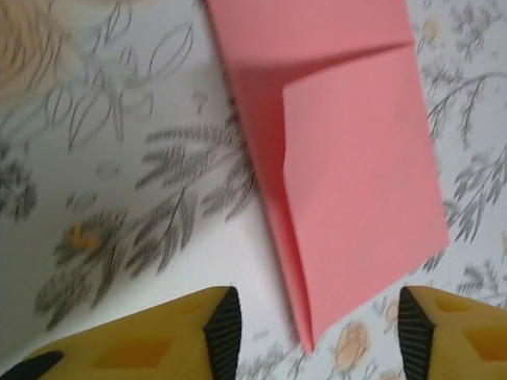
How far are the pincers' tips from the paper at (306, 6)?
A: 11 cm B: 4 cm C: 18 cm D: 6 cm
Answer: A
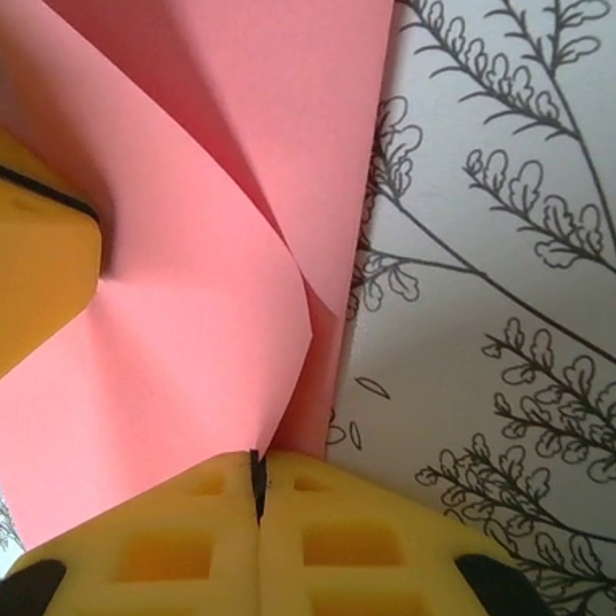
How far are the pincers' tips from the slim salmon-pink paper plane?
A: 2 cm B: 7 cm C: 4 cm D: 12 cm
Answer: B
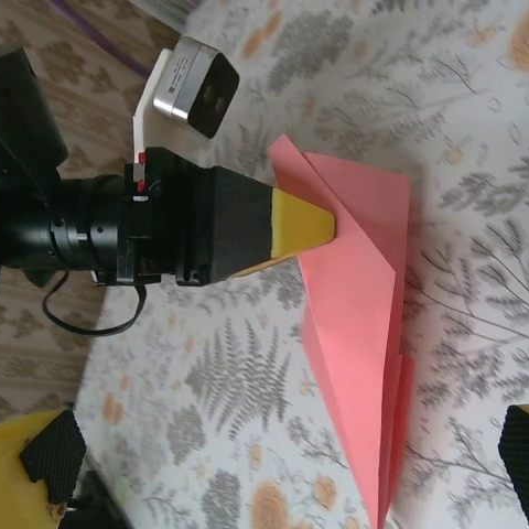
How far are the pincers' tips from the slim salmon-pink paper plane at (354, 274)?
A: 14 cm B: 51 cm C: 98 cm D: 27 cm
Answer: A
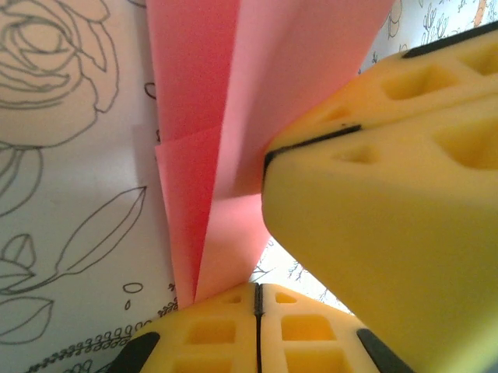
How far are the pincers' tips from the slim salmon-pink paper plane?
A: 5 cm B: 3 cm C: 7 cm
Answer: C
